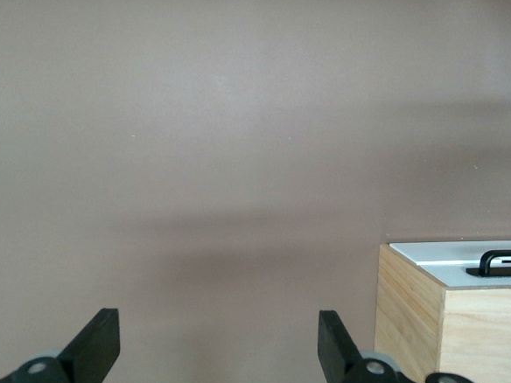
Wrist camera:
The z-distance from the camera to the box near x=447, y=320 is 443 millimetres.
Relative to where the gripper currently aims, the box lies 281 millimetres right and 135 millimetres down.
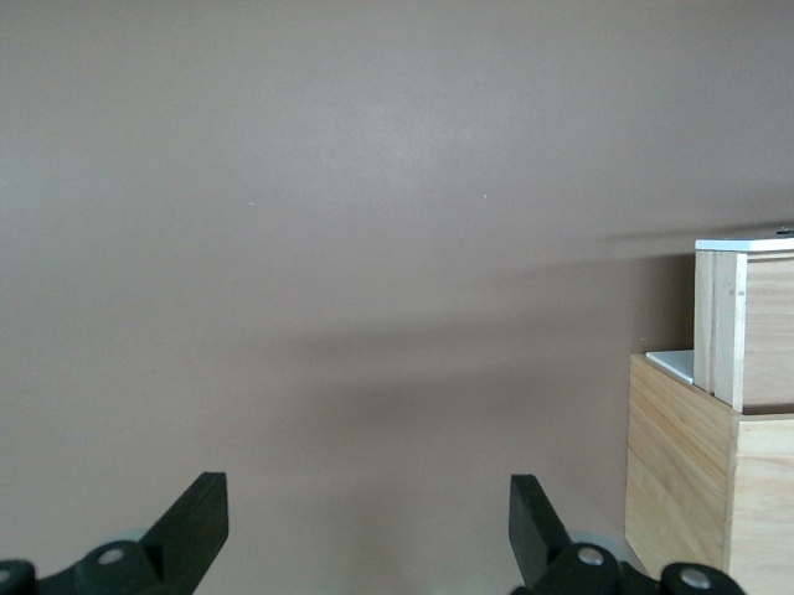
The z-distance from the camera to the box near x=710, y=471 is 431 millimetres.
